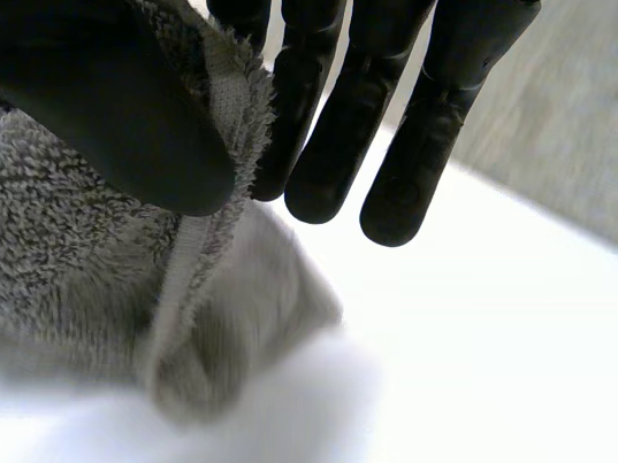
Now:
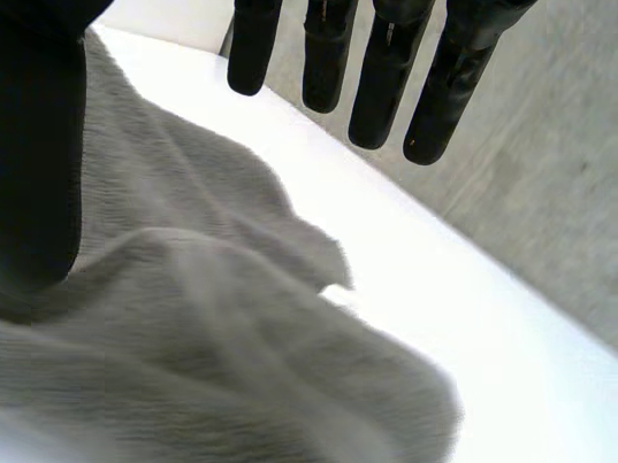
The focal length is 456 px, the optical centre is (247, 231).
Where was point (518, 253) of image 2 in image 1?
[558, 192]
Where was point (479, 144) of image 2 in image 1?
[502, 85]
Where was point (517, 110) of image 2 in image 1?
[540, 44]
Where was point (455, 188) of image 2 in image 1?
[481, 136]
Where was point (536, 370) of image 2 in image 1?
[609, 309]
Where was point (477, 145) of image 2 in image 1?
[499, 87]
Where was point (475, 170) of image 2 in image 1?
[501, 113]
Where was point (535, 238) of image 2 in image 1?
[575, 174]
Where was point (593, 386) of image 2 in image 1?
out of view
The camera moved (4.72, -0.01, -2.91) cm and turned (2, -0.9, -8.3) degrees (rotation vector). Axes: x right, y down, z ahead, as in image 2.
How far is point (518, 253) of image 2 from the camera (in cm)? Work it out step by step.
Match in image 1: (558, 192)
Lens distortion: small
With the camera's turn undone = (558, 192) rotated by (-2, 0.9, 8.3) degrees = (570, 254)
Disparity in x = 570 - 518 = 52 px
Pixels from centre = 570 - 247 = 323 px
Depth = (focal length · move right - pixels from centre · move ahead) / disparity = (456 · 4.72 - 323 · (-2.91)) / 52 = (2152.32 - (-939.93)) / 52 = 3092.25 / 52 = 59.5 cm
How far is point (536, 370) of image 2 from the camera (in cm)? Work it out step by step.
Match in image 1: (609, 309)
Lens distortion: small
With the camera's turn undone = (609, 309) rotated by (-2, 0.9, 8.3) degrees = (607, 380)
Disparity in x = 607 - 536 = 71 px
Pixels from centre = 607 - 247 = 360 px
Depth = (focal length · move right - pixels from centre · move ahead) / disparity = (456 · 4.72 - 360 · (-2.91)) / 71 = (2152.32 - (-1047.6)) / 71 = 3199.92 / 71 = 45.1 cm
